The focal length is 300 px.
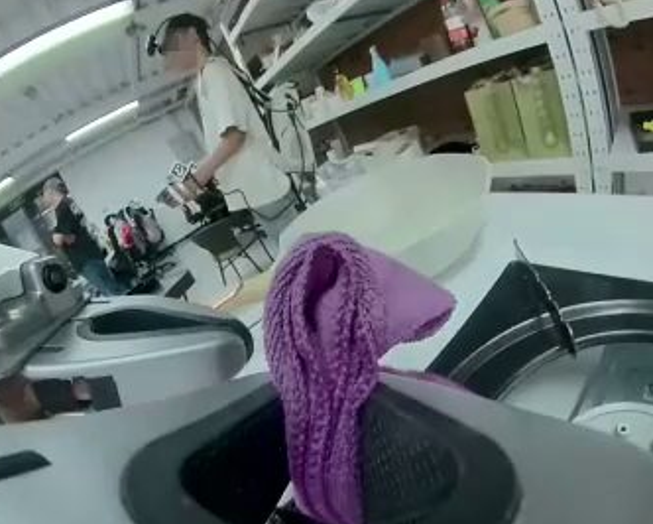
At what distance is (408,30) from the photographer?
145.4 centimetres

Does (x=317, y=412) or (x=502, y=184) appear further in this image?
(x=502, y=184)

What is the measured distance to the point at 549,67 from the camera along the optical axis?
2.271 feet

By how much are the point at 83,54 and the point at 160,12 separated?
971 millimetres

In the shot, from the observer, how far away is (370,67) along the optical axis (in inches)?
72.71

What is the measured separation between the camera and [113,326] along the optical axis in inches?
5.74

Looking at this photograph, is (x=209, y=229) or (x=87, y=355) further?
(x=209, y=229)

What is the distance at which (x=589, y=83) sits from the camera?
59.4 cm

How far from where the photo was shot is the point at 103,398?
0.11m

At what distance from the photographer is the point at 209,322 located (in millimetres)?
148

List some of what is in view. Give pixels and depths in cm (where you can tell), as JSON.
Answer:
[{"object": "round burner", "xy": [648, 438]}, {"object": "purple cloth", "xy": [327, 363], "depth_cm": 8.8}]

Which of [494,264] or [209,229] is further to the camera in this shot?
[209,229]

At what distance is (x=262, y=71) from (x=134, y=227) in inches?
130.48

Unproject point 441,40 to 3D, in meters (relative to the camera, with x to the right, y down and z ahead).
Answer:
(0.434, -0.811, 0.888)

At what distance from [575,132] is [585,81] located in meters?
0.16

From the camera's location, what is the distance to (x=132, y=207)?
4.17 meters

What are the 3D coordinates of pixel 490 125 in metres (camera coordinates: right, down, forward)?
(0.606, -0.488, 0.939)

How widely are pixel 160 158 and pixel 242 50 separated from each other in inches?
147.60
